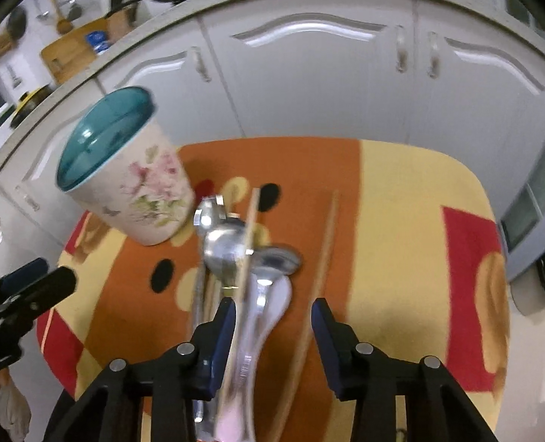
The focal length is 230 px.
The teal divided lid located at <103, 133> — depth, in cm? approx. 19.9 centimeters
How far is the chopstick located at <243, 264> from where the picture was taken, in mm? approx. 172 millimeters
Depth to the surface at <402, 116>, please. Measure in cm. approx. 43.9 centimeters
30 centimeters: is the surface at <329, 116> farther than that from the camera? yes
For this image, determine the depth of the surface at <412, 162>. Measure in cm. approx. 22.0 centimeters
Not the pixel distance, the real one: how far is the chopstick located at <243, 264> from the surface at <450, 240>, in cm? approx. 17.9 centimeters
